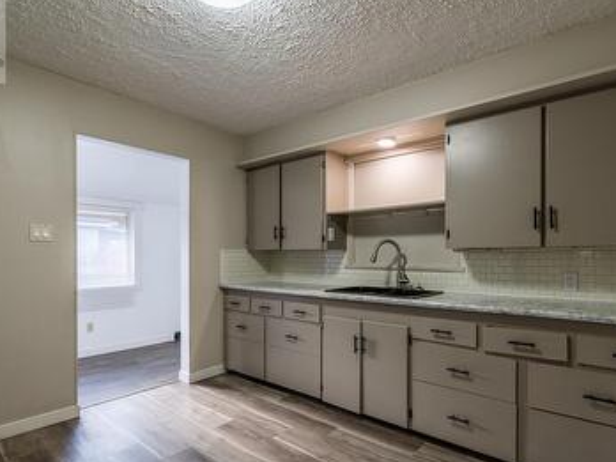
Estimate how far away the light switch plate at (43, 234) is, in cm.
243.0
